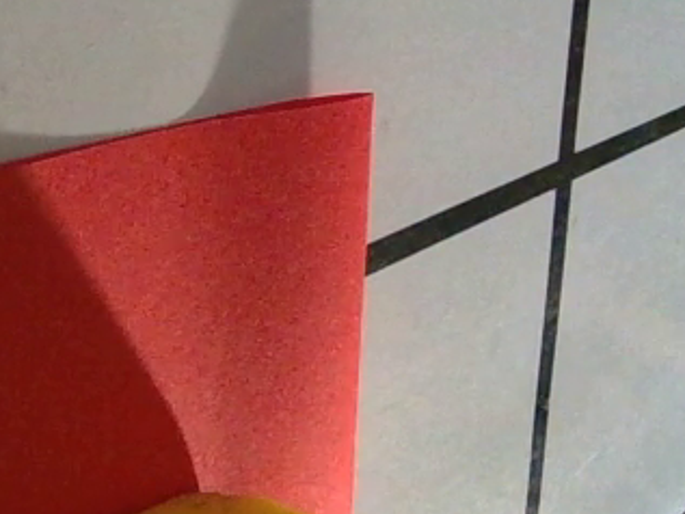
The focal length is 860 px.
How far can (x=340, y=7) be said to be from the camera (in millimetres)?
85

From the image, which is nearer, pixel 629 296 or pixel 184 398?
pixel 184 398

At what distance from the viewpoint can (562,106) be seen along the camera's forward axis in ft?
0.392

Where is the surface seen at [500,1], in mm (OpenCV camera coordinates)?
(18, -30, 103)

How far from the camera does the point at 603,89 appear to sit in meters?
0.126

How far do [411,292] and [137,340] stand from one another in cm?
4.1

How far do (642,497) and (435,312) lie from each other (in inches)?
3.84

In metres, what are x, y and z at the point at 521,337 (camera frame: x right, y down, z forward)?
(0.026, 0.012, 0.131)

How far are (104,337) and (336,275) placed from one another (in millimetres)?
29

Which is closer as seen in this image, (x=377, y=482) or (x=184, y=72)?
(x=184, y=72)

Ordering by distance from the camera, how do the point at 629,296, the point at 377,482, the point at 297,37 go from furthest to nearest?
the point at 629,296, the point at 377,482, the point at 297,37

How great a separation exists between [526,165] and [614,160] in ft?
0.077

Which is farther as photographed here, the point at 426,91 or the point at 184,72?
the point at 426,91

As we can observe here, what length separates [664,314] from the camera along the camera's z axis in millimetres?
165

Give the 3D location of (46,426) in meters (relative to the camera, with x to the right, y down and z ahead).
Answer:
(-0.026, 0.015, 0.073)

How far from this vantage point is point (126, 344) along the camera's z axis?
76 mm

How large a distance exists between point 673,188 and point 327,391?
81 millimetres

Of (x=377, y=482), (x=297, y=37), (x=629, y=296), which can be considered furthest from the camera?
(x=629, y=296)

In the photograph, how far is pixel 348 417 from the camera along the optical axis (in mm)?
104

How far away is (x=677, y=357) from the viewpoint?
17.7 cm

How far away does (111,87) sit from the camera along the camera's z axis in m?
0.068

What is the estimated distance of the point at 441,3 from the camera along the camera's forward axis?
0.096m
